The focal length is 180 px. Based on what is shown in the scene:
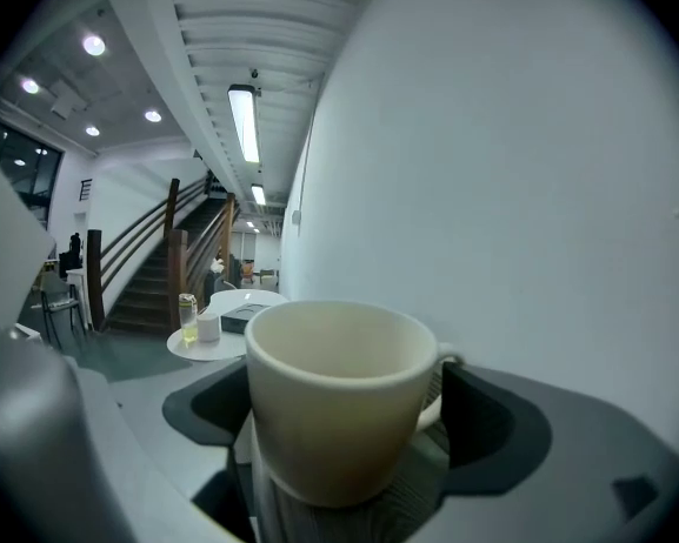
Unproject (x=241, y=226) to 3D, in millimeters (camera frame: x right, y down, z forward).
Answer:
(-2619, -1224, 4380)

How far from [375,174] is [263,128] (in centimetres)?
236.1

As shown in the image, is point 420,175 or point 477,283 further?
point 420,175

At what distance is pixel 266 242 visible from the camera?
4.821m

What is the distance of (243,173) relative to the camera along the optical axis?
9.742 ft

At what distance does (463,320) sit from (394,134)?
10.45 inches

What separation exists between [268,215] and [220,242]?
136.8cm

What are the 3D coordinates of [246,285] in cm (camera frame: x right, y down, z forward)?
(-258.9, 36.8, 463.1)

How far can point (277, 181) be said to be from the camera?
10.973ft

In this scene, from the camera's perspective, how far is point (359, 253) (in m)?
0.320

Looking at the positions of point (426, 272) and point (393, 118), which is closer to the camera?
point (426, 272)

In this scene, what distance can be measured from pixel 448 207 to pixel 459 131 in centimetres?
7.8

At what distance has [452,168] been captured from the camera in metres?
0.137

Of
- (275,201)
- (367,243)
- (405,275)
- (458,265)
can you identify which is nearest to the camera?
(458,265)

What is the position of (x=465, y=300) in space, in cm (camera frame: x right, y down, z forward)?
(10.2, 2.3, 12.5)

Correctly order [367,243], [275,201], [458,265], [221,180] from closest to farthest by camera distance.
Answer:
[458,265] → [367,243] → [221,180] → [275,201]

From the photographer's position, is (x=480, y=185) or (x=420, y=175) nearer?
(x=480, y=185)

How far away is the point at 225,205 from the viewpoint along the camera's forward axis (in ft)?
10.726

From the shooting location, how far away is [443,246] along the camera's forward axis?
0.151 m

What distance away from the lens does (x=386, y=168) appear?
0.800ft

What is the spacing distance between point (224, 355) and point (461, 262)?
2.287 feet

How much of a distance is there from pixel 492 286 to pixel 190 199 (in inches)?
238.36

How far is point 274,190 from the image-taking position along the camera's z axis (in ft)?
12.563
